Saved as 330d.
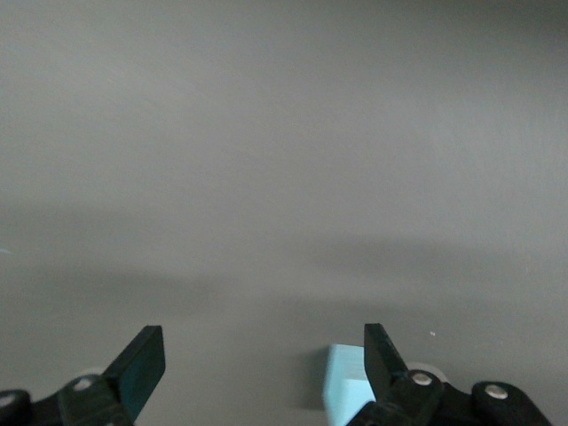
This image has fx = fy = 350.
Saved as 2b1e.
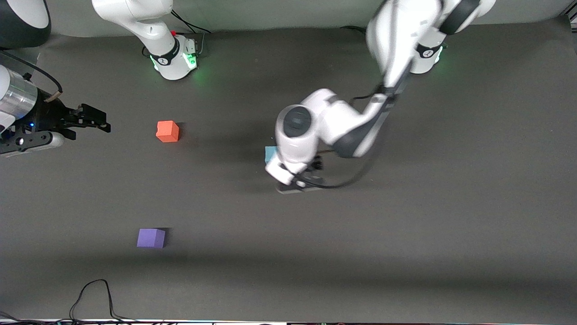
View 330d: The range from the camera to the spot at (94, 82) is 0.30 m.
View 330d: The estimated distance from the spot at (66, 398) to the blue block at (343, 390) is 0.24 m.
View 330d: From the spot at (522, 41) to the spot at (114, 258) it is 0.41 m.
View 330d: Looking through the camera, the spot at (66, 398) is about 0.10 m away.
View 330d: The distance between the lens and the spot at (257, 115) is 0.30 m.
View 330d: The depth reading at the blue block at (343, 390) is 0.29 m.
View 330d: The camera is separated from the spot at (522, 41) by 0.30 m.
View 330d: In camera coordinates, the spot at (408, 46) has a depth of 0.30 m.
